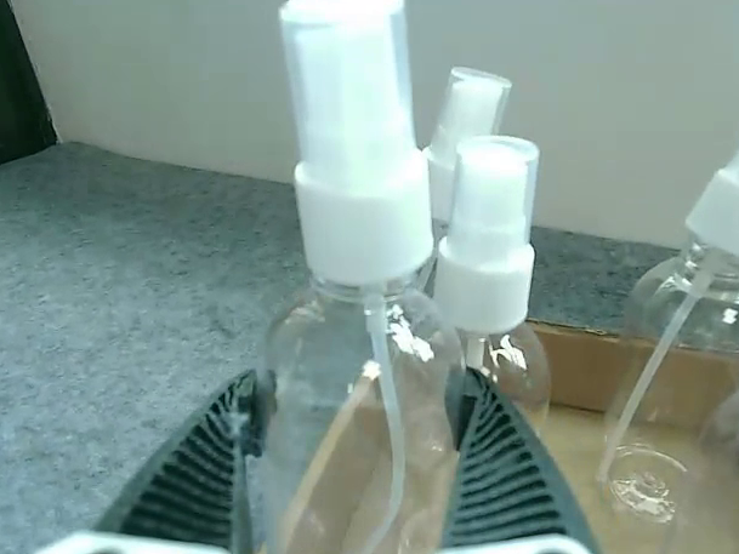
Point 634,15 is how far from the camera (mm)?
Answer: 307 millimetres or so.
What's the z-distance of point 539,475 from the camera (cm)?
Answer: Roughly 8.9 centimetres from the viewpoint.
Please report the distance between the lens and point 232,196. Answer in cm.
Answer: About 46.9 centimetres.
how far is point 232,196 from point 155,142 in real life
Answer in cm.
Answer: About 14.4 centimetres.
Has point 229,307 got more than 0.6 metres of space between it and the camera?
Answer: Nope.
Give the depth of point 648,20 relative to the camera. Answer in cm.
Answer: Roughly 30.5 centimetres.
